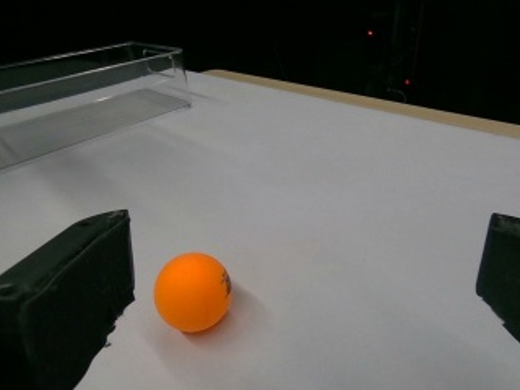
the orange ball depth from viewpoint - 16.8 centimeters.
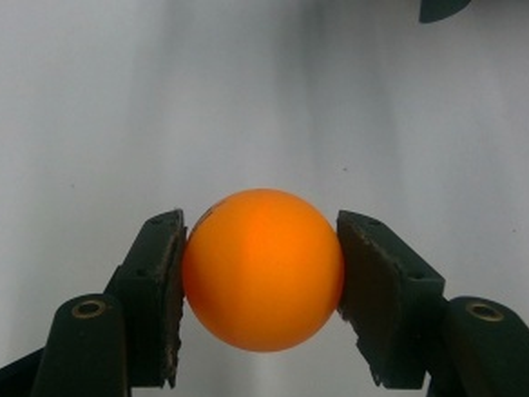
the orange ball depth from viewpoint - 7.3 centimeters.
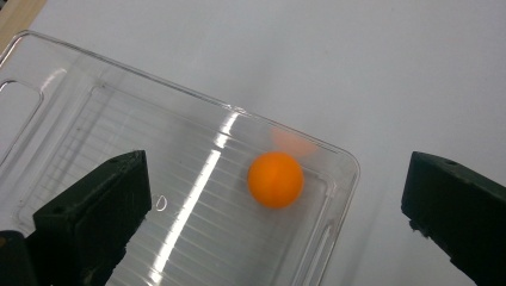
the tray depth from viewpoint - 26.0 centimeters.
